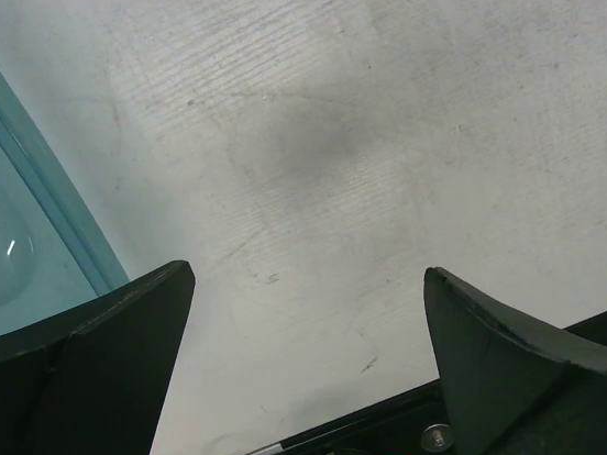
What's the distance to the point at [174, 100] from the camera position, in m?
0.271 m

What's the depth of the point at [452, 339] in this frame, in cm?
11.5 cm

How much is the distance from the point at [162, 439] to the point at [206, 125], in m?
0.258 m

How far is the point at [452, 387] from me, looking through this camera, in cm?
11.6 cm

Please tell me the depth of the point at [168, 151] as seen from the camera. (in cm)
28.1 cm

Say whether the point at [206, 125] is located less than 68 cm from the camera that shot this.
yes

